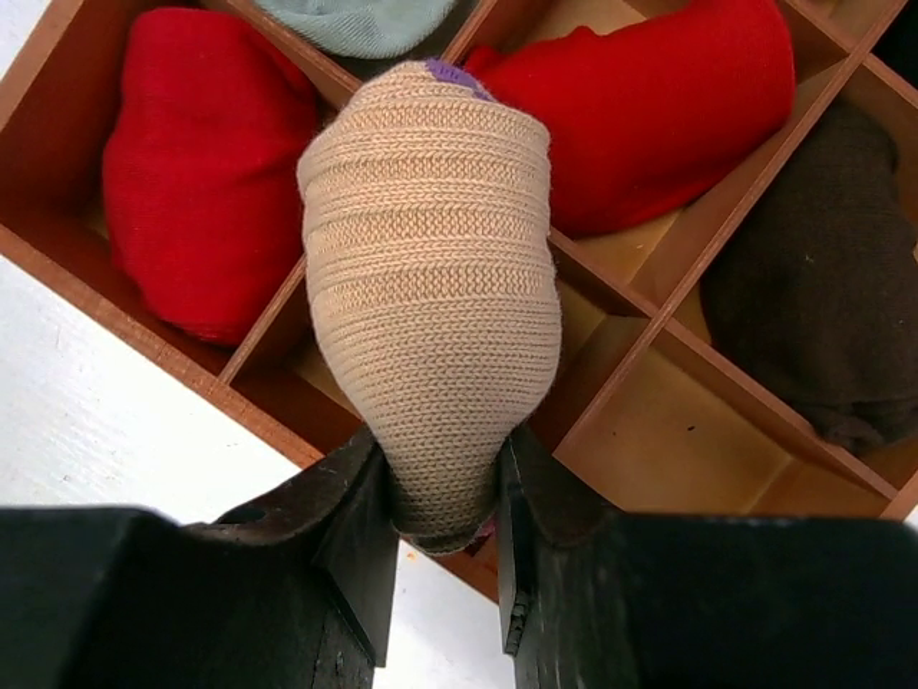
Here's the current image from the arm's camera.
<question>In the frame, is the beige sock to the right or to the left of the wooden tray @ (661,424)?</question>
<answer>left</answer>
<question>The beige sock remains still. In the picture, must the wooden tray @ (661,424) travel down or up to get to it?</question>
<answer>up</answer>
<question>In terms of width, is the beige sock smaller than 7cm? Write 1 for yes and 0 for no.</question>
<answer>1</answer>
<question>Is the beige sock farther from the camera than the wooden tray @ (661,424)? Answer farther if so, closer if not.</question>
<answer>closer</answer>
